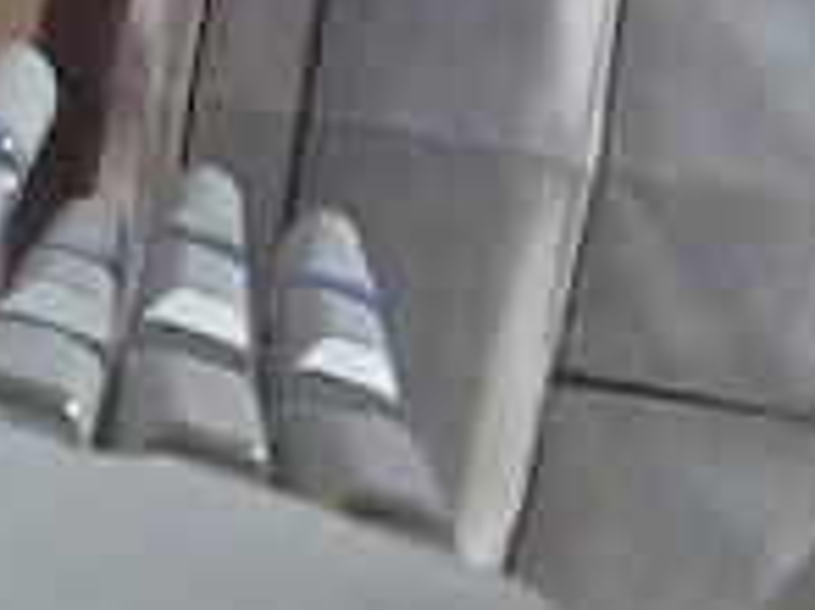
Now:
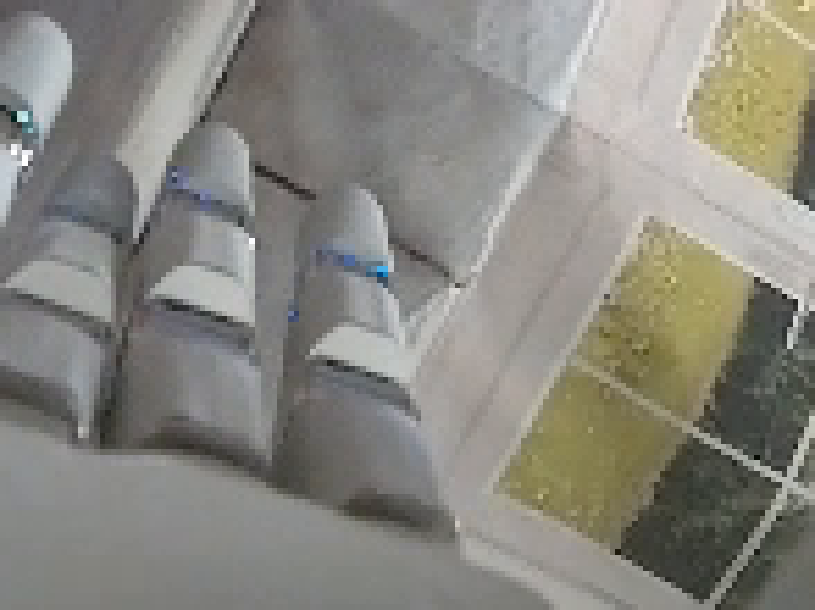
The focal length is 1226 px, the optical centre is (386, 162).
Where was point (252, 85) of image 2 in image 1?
[601, 308]
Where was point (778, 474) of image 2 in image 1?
out of view
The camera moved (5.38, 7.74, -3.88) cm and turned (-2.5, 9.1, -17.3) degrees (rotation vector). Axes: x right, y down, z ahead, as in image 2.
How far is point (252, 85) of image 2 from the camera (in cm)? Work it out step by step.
Same point in image 1: (601, 308)
Lens distortion: small, but non-square pixels can throw off triangulation
Estimated depth ≈ 56.6 cm
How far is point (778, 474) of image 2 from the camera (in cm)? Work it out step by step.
Same point in image 1: out of view, so can't triangulate
Estimated depth ≈ 61.0 cm
